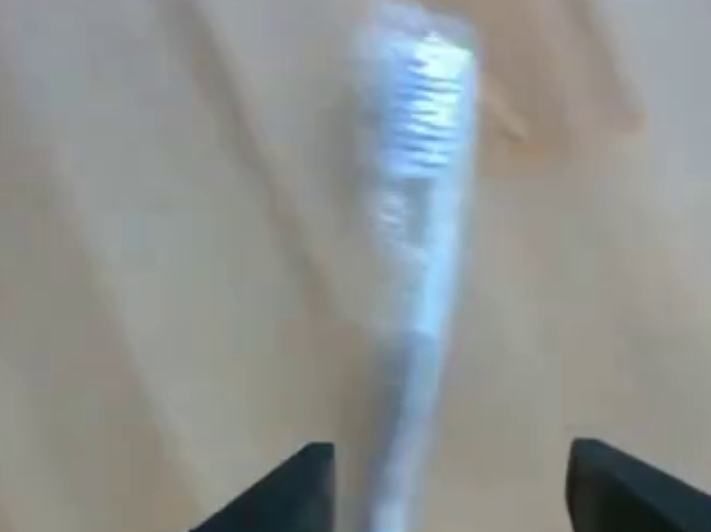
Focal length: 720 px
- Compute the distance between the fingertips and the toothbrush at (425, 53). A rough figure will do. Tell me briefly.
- roughly 0.10 m
